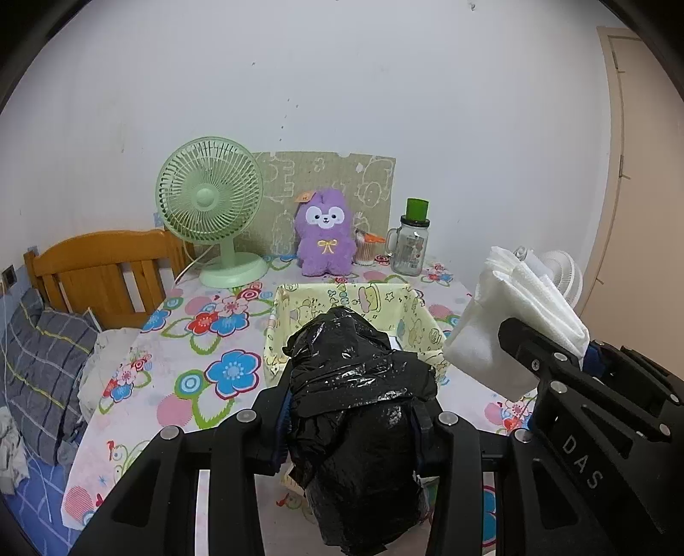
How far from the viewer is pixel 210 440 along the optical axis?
0.070 meters

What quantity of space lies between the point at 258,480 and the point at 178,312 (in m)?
0.373

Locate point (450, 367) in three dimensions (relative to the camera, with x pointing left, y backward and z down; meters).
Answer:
(-0.161, -0.370, 0.104)

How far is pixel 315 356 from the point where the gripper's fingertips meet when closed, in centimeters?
3.5

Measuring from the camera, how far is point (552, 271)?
25.91 inches

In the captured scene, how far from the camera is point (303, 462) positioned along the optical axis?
0.080 meters

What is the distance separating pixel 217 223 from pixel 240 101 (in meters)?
0.354

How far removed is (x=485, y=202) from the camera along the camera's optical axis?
0.707m

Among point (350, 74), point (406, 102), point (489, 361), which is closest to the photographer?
point (489, 361)

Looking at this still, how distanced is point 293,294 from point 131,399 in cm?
29.2

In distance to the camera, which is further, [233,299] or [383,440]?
[233,299]

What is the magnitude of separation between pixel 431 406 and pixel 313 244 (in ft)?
1.740

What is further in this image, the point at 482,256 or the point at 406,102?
the point at 482,256

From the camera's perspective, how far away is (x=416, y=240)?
0.597 meters

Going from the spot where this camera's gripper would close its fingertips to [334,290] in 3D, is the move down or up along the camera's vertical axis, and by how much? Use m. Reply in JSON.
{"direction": "up", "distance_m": 0.047}

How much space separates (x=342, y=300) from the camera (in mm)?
377

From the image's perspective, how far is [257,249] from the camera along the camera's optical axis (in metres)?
0.698

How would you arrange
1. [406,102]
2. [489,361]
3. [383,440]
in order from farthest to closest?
[406,102] > [489,361] > [383,440]

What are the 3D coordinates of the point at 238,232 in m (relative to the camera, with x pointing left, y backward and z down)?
(0.214, -0.492, -0.134)

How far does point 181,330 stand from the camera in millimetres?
402

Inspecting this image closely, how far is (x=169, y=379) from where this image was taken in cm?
30.8

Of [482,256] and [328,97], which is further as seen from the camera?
[482,256]

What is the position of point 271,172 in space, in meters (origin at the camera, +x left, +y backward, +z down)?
(0.185, -0.599, -0.321)

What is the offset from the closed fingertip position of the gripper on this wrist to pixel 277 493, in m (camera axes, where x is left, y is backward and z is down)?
(0.066, -0.072, 0.157)

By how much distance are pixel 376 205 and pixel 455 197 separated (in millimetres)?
246

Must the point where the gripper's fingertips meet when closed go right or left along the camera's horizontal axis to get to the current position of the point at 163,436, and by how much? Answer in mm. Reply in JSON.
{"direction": "left", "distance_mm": 58}

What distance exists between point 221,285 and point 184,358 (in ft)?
0.748
